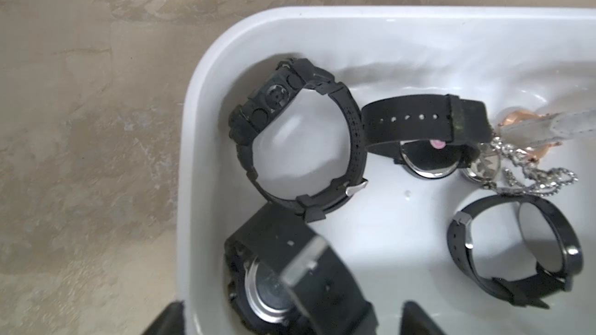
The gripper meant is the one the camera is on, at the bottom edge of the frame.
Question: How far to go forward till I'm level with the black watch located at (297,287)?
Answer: 16 millimetres

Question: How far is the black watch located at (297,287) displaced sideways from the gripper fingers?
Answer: 1 millimetre right

